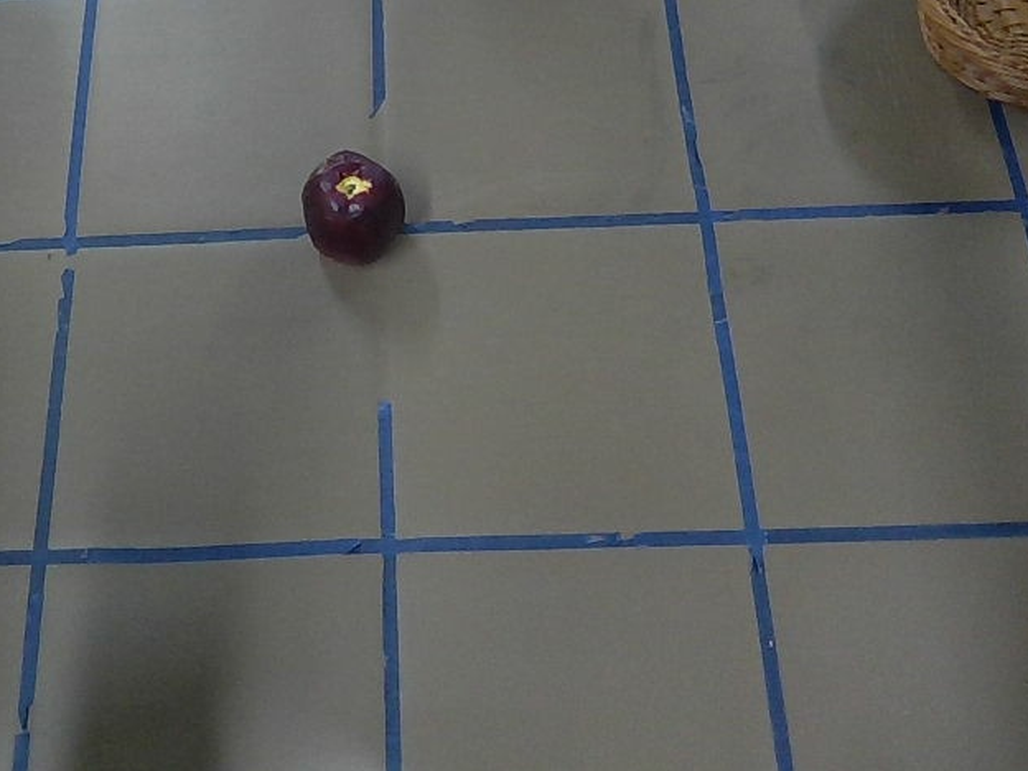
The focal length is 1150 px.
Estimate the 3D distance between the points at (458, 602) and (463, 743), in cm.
8.7
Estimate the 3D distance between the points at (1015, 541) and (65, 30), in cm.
81.5
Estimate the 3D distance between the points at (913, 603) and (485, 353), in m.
0.323
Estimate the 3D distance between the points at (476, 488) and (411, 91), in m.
0.327
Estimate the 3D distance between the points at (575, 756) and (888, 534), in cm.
25.8
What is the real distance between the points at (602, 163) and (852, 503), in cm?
30.3
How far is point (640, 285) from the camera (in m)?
0.858
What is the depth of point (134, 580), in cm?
78.3
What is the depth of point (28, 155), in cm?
93.3
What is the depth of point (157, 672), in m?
0.762
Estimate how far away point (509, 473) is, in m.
0.801
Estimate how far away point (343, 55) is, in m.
0.948
